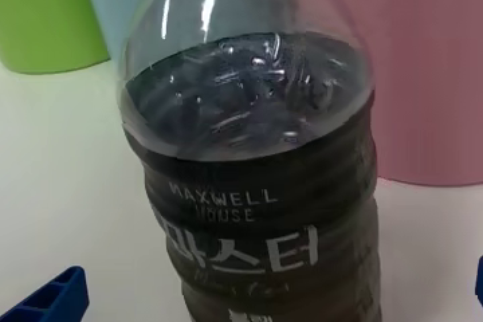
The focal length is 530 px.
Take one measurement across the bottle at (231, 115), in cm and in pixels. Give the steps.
Physical size ≈ 6.1 cm
Endpoints: (123, 119), (369, 110)
Apparent size = √((369 - 123)² + (119 - 110)²) = 246 px
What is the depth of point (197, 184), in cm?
12.4
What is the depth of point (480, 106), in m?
0.25
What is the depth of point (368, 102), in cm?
13.2
